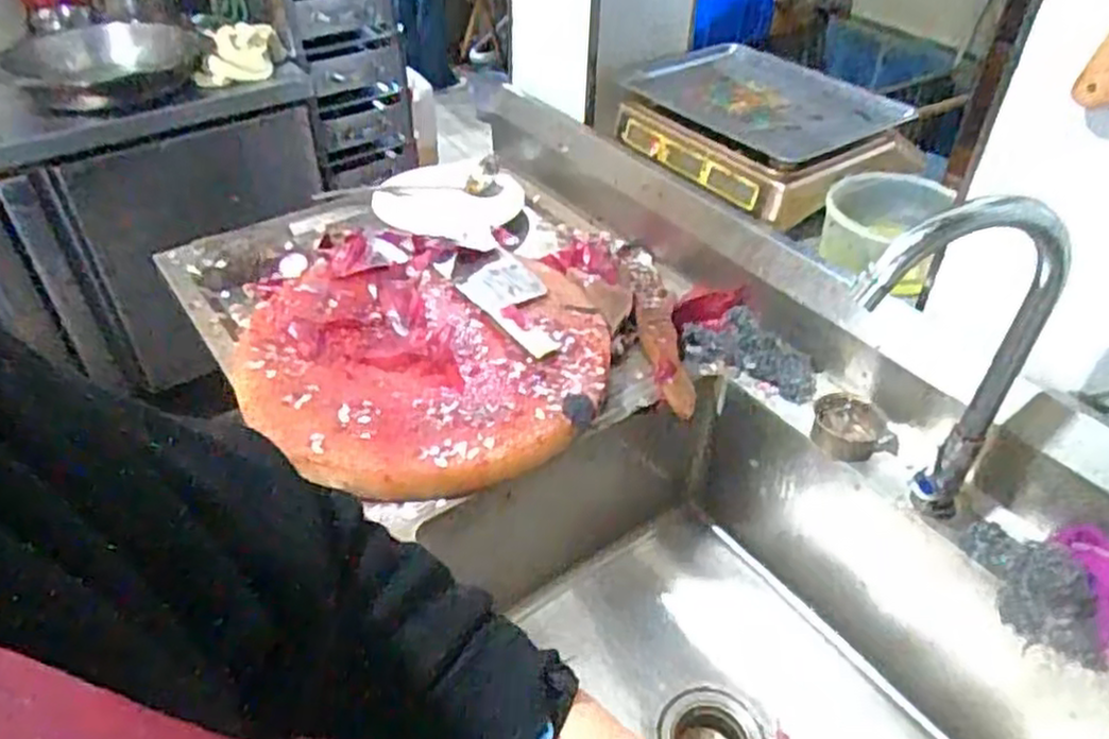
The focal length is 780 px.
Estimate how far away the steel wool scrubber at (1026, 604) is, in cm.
68.4
